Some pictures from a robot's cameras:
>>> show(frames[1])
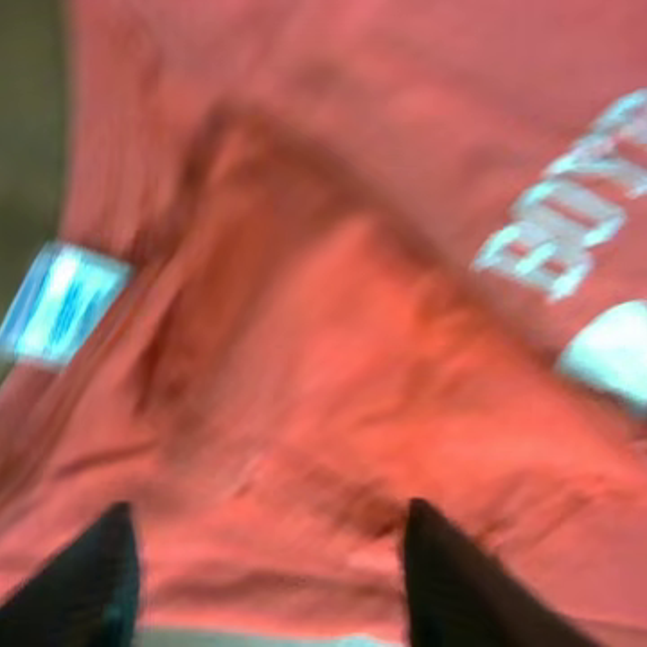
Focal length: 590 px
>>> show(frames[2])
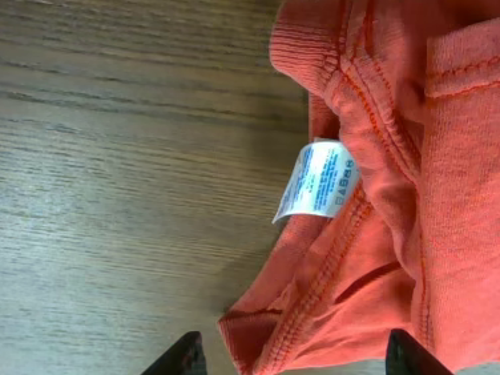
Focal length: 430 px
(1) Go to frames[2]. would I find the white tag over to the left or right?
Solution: Right.
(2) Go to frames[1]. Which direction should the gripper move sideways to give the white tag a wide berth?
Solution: Right.
